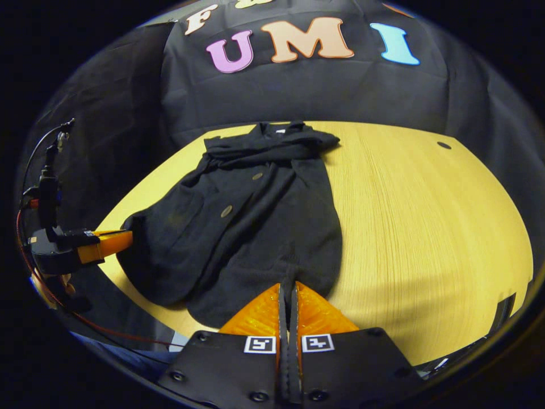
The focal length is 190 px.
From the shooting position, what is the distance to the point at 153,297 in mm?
170

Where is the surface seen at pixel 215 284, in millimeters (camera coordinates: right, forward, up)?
(-66, 185, -100)

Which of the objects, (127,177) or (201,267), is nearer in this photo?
(201,267)

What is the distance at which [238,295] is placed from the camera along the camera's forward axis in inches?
6.70

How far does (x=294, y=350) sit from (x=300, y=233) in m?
0.17

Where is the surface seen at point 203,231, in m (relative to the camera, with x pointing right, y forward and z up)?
(-0.095, 0.241, -0.040)

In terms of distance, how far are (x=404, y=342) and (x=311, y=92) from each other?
89.4 cm

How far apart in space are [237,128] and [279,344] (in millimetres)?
802

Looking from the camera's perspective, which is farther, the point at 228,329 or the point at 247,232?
the point at 247,232

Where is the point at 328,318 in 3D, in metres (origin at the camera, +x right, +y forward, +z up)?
(0.032, 0.085, -0.074)

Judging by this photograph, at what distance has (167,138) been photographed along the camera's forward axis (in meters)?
1.02

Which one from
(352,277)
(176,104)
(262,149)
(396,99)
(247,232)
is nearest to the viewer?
(352,277)

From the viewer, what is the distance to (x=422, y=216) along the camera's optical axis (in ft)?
0.70

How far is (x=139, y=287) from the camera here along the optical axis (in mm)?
179

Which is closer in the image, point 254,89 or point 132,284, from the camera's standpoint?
point 132,284

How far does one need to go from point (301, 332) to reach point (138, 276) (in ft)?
0.78

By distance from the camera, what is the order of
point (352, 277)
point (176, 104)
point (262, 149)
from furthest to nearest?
point (176, 104) > point (262, 149) > point (352, 277)

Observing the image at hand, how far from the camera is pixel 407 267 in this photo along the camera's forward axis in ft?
0.53

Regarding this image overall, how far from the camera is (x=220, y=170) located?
0.40 m

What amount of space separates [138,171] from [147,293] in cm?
96.6

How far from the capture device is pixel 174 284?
0.18 metres

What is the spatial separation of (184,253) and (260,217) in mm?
117

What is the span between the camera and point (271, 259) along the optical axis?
202mm
